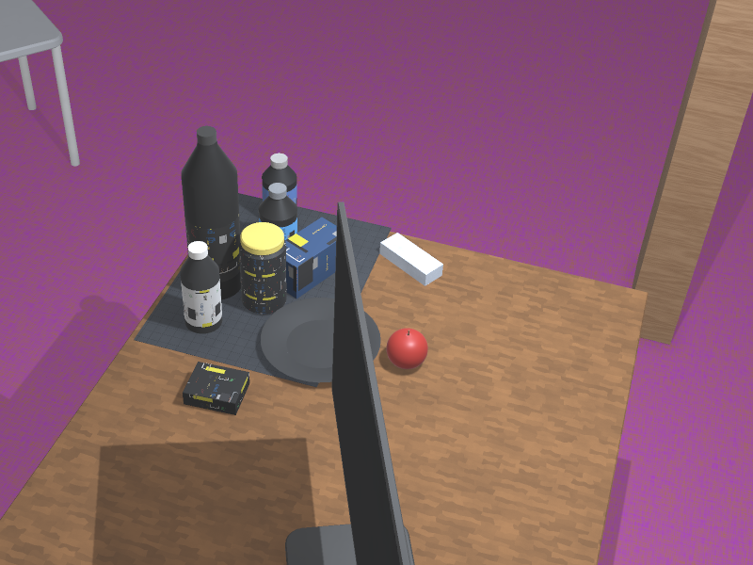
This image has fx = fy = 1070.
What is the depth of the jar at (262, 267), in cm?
179.9
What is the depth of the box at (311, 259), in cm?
186.8
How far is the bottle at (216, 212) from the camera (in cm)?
167.3
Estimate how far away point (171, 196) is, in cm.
336.9
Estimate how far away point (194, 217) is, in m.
1.697
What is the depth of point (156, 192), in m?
3.380
